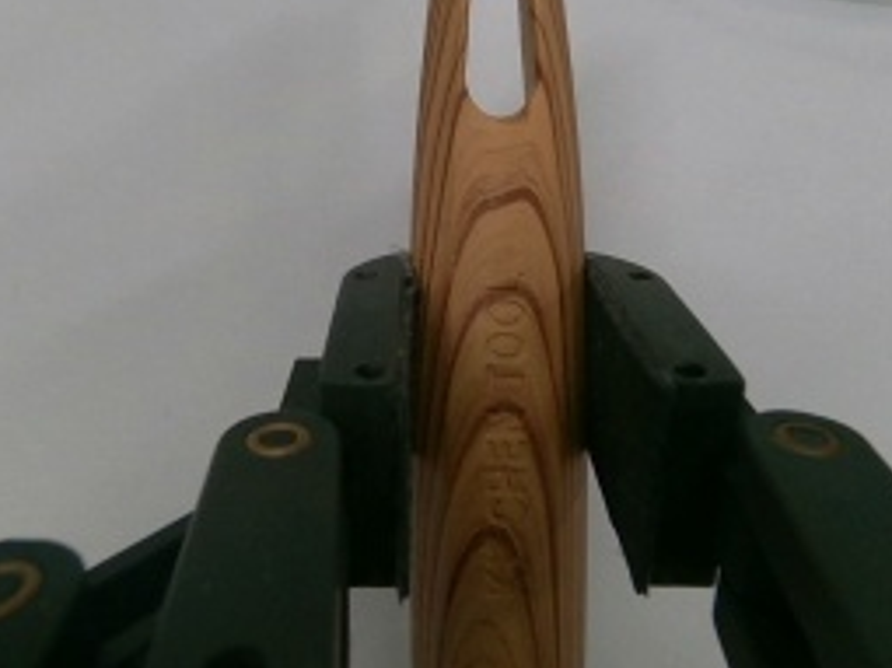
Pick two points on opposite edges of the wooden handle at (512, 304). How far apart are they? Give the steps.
True span ≈ 2.0 cm
Edge pixels: (421, 304), (582, 304)
Span in the image = 582 - 421 = 161 px
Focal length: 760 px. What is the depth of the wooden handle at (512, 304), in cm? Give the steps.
Distance = focal length · true span / span in the image = 760 · 2.0 / 161 = 9.4 cm
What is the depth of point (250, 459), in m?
0.07
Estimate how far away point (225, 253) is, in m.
0.14
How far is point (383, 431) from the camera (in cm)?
7.4
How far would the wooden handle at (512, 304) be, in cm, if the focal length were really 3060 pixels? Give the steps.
Distance = focal length · true span / span in the image = 3060 · 2.0 / 161 = 38.0 cm
